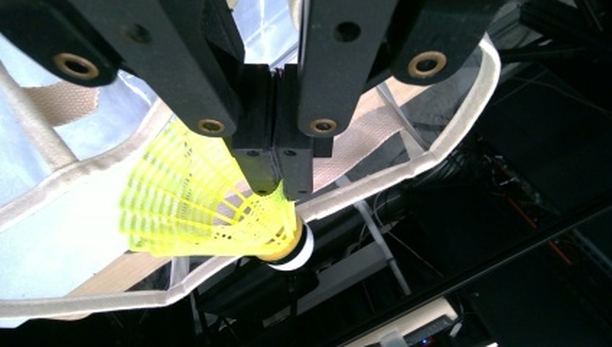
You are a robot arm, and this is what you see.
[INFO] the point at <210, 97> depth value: 0.06 metres
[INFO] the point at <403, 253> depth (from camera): 1.77 metres
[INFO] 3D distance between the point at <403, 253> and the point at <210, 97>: 1.86 metres
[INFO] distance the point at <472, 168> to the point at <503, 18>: 0.85 metres
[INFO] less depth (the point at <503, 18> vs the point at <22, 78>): the point at <22, 78>
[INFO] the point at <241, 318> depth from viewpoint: 1.41 metres
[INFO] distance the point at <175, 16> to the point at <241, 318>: 1.54 metres
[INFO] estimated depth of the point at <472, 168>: 1.81 metres
